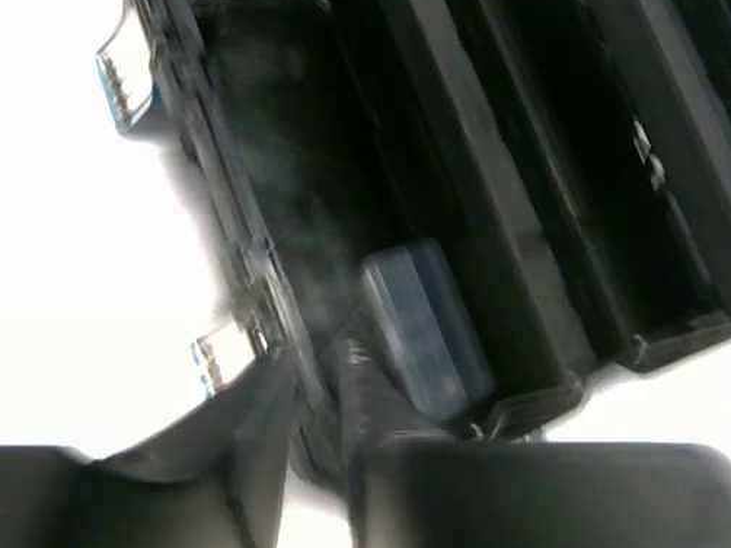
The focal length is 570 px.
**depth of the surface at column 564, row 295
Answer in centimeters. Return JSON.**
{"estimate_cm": 34.0}

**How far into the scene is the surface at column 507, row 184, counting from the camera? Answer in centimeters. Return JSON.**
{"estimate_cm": 33.5}

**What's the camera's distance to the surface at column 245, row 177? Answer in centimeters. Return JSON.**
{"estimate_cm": 32.0}

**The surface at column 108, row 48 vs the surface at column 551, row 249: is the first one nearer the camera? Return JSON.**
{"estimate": false}

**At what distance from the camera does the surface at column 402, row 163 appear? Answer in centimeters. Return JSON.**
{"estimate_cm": 47.2}

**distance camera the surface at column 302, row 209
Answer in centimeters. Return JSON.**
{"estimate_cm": 44.2}

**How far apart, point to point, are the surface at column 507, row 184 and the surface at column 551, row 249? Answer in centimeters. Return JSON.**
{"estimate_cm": 4.8}

